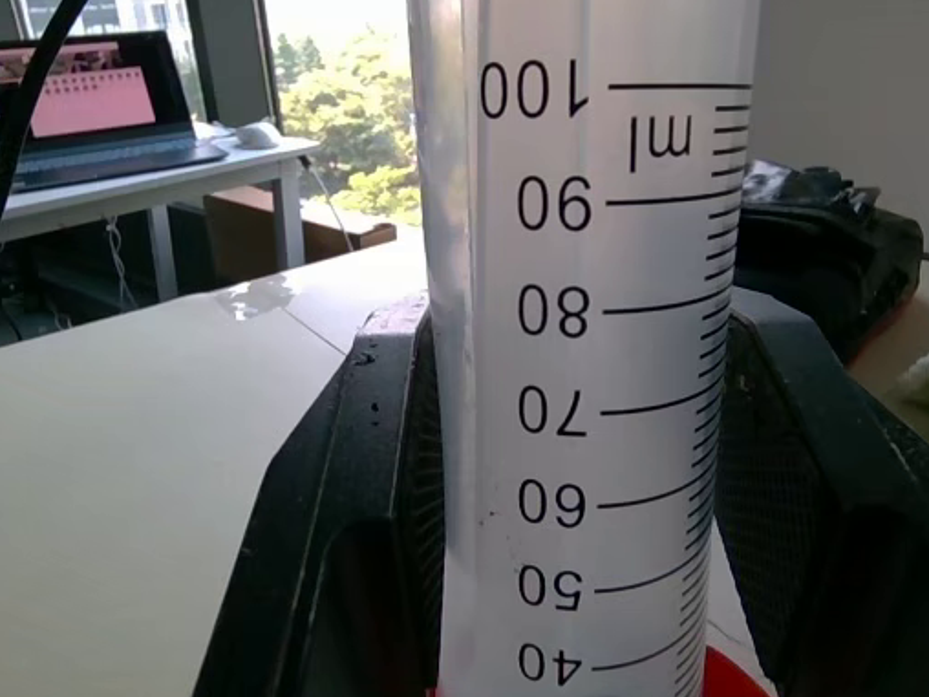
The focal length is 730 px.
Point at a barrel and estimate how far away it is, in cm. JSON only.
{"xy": [597, 299], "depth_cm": 6.6}
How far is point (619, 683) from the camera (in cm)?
8.1
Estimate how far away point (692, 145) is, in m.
0.065
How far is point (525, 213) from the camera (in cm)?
6.5
